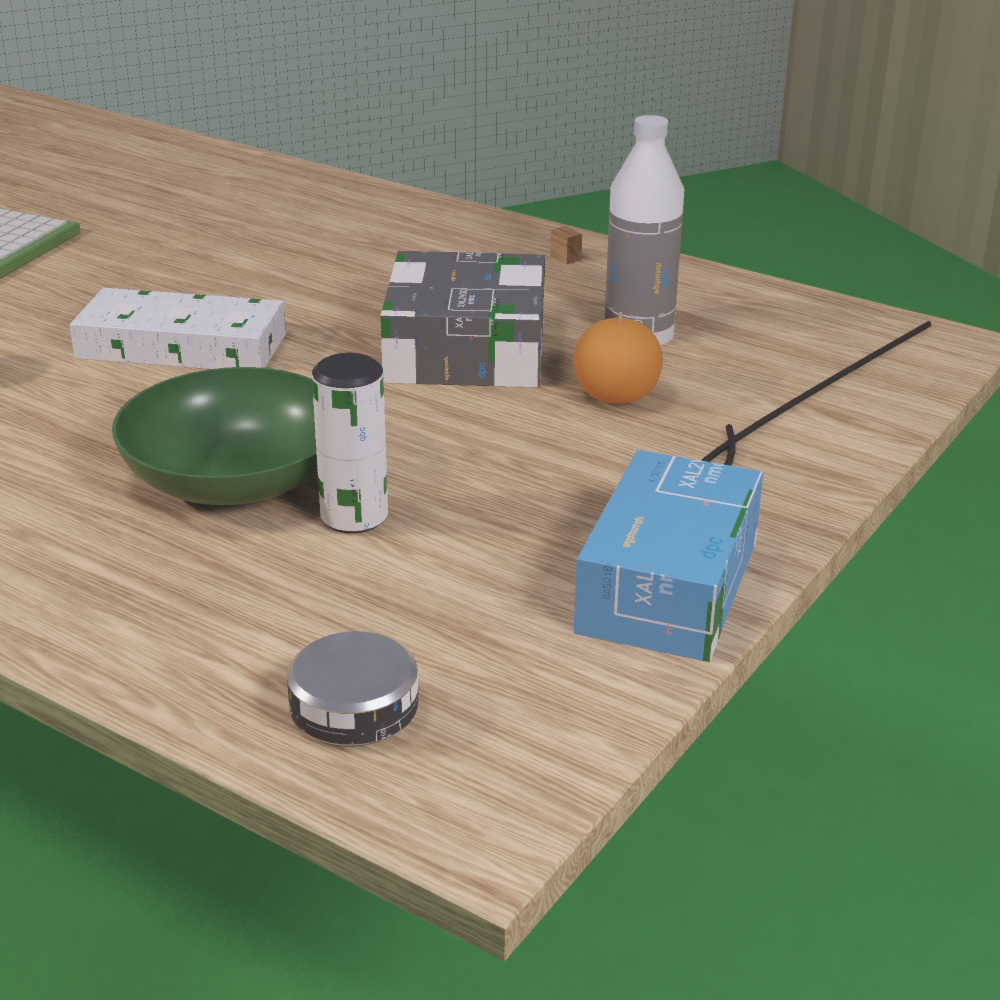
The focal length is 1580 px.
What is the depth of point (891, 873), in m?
2.13
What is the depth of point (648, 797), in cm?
225.6
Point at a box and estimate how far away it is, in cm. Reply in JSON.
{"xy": [668, 555], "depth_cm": 108.7}
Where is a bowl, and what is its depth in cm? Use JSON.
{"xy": [221, 434], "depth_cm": 134.2}
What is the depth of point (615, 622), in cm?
109.9
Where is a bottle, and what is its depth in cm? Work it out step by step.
Location: (645, 233)
Edges: (609, 226), (680, 231)
Apparent span = sqrt((680 - 609)^2 + (231 - 226)^2) = 71 px
Physical span: about 6.6 cm
Depth = focal length * physical span / apparent span = 1580 * 6.6 / 71 = 146.9 cm
